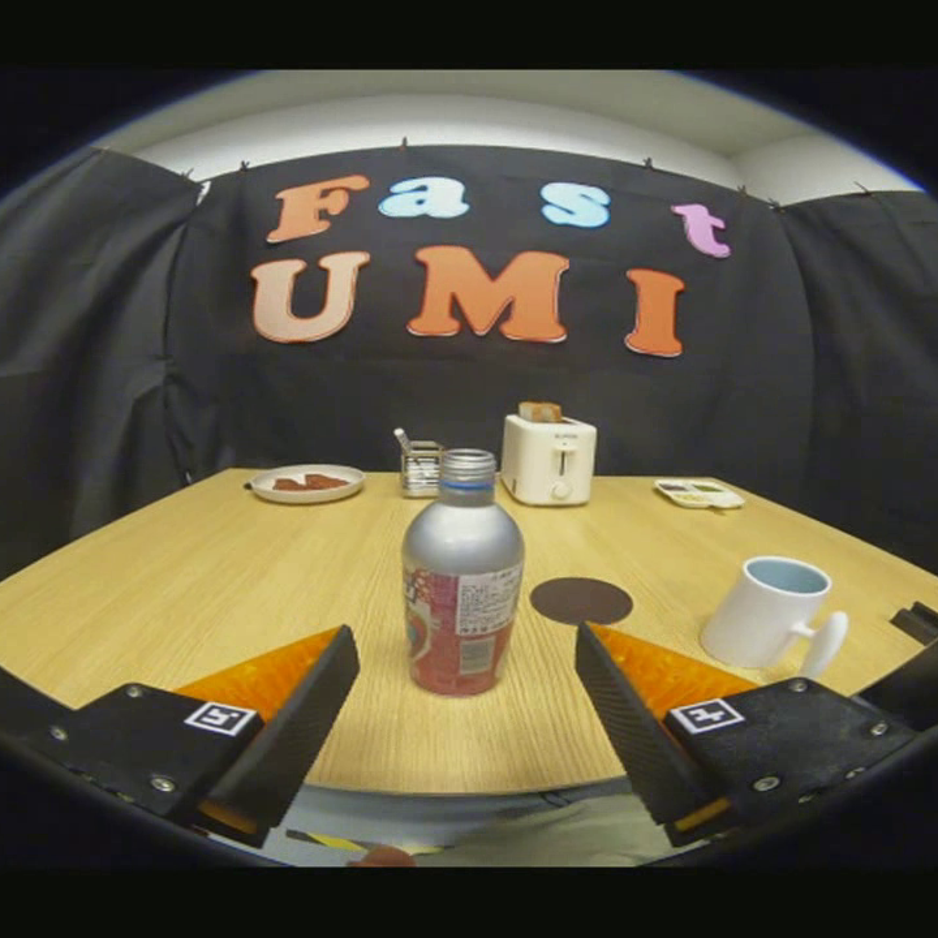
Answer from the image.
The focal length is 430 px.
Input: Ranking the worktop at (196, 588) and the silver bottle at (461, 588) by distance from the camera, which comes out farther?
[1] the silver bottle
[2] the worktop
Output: 2
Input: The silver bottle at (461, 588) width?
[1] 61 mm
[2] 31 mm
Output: 1
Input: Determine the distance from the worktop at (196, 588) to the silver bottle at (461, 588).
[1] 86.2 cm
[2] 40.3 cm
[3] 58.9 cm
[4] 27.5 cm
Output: 4
